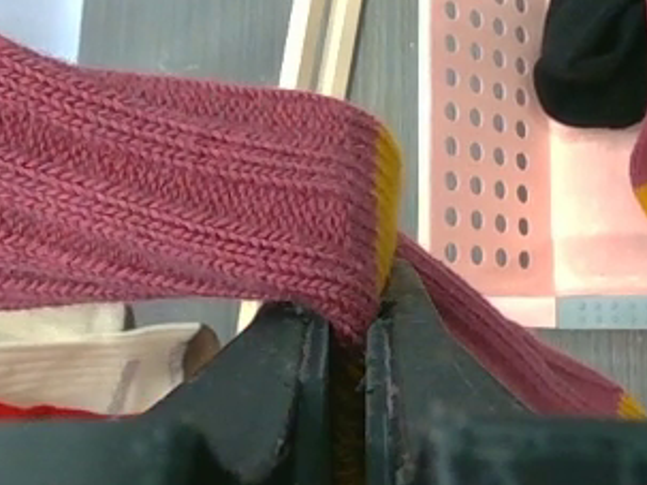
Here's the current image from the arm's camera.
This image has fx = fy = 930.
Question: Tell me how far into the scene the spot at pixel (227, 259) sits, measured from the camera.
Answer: 4.5 inches

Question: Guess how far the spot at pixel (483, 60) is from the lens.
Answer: 15.7 inches

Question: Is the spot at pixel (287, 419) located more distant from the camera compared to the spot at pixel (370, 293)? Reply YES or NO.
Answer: NO

